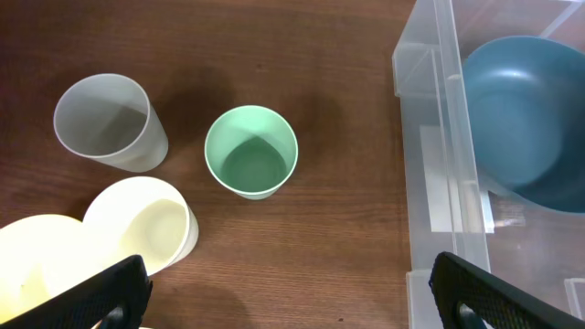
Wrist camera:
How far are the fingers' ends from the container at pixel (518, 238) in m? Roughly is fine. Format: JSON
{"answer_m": 0.34}

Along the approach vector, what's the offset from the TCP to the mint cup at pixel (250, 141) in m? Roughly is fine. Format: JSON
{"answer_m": 0.22}

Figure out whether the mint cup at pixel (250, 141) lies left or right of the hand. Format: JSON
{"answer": "left"}

